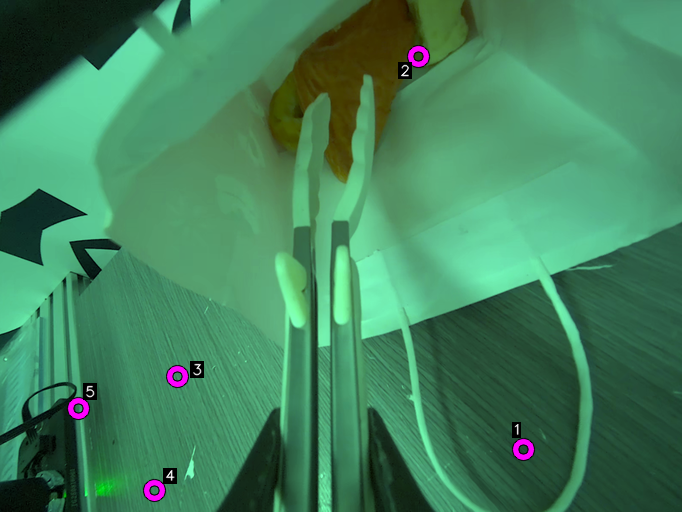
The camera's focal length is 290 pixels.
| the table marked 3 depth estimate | 25 centimeters |
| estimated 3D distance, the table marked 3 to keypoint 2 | 33 centimeters |
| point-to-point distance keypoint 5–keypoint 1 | 41 centimeters |
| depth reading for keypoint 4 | 22 centimeters |
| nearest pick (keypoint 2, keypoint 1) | keypoint 1 |
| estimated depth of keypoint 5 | 29 centimeters |
